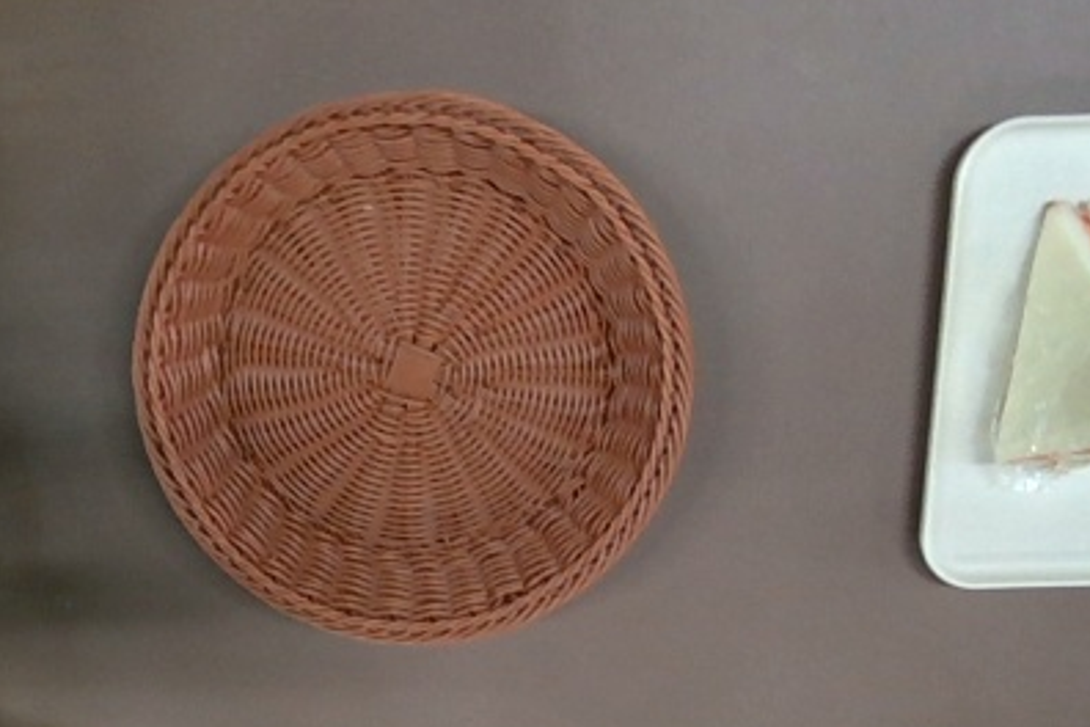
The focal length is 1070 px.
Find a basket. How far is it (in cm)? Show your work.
Pixel: (414, 331)
Edge pixels: (133, 367), (692, 367)
Span in pixels = 692 - 133 = 559 px
Actual span: about 29.3 cm
Distance from the camera = focal length * actual span / span in pixels = 1070 * 29.3 / 559 = 56.1 cm
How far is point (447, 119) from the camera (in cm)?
52.4
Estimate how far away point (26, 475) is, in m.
0.641
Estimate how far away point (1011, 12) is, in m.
0.554
